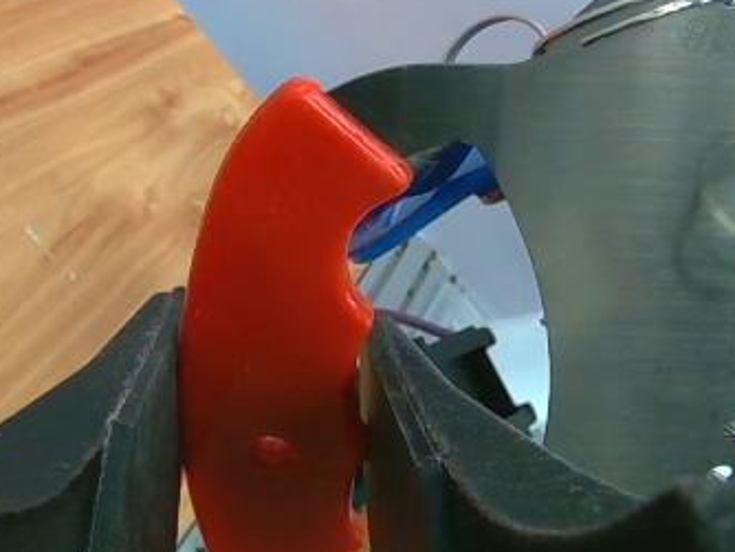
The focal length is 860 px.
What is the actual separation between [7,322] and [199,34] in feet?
1.163

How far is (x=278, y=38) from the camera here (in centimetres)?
75.3

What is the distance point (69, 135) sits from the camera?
21.24 inches

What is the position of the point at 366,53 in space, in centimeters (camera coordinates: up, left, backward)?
(19.3, 0.2, -73.8)

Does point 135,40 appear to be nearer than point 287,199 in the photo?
No

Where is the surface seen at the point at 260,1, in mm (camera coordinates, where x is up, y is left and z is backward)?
(243, 94, -742)

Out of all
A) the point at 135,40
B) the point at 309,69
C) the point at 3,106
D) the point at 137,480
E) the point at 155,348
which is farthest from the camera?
the point at 309,69

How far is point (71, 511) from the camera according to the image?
0.221ft

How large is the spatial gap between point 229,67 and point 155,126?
136mm

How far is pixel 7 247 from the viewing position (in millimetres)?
463

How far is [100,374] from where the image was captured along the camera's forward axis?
0.105 metres

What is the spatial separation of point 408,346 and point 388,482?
19mm

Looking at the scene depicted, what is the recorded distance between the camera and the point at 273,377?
0.123m

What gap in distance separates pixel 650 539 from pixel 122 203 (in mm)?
536

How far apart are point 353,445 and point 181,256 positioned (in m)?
0.453

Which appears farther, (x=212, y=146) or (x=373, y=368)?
(x=212, y=146)

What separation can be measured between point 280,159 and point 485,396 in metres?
0.379

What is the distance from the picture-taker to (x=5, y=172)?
1.597 ft

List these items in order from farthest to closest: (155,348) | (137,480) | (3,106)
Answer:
1. (3,106)
2. (155,348)
3. (137,480)

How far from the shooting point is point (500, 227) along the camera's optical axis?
0.797 meters

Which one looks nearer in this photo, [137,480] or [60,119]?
[137,480]

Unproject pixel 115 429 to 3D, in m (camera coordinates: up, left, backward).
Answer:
(-0.016, 0.026, -0.089)

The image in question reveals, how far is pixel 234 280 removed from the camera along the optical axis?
113 millimetres
